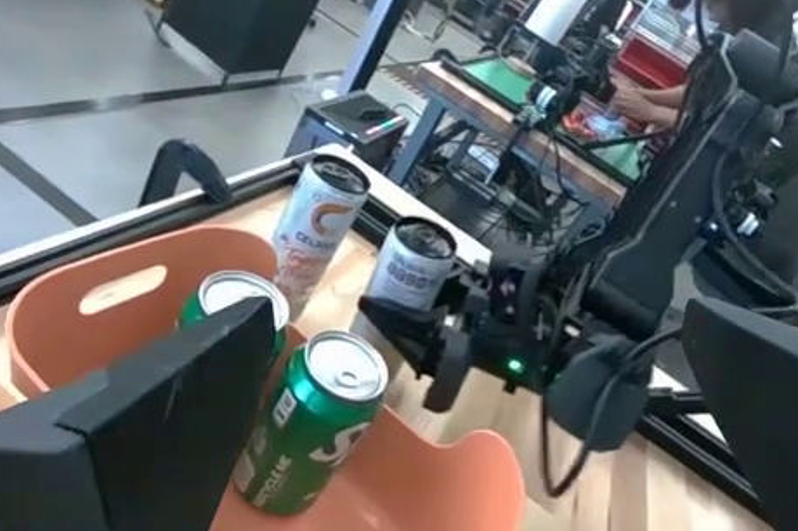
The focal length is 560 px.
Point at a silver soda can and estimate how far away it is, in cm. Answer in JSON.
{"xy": [330, 195], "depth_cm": 45.5}
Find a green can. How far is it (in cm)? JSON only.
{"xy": [325, 401], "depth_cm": 32.0}
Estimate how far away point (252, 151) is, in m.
2.623
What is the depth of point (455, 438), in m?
0.519
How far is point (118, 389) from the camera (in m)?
0.067
